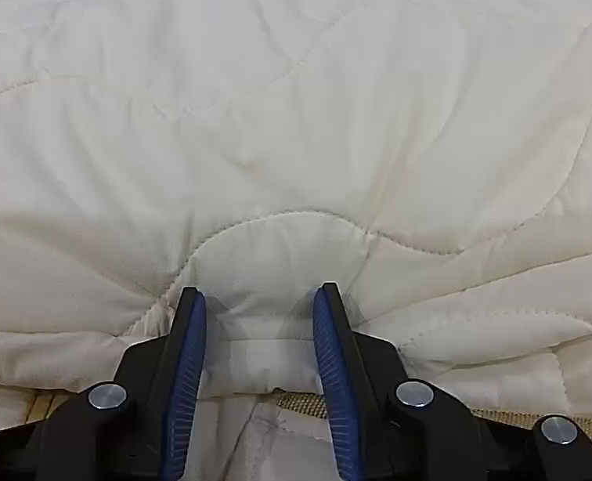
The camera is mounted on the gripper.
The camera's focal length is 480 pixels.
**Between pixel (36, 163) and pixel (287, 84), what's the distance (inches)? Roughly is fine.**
3 inches.

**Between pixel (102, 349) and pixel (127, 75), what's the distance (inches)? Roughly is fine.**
3 inches.

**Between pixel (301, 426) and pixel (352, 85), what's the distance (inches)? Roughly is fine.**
4 inches.

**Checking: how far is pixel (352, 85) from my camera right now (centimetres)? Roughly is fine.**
13 centimetres.

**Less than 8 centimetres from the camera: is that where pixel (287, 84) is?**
No.

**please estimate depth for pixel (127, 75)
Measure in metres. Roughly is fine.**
0.14 metres.

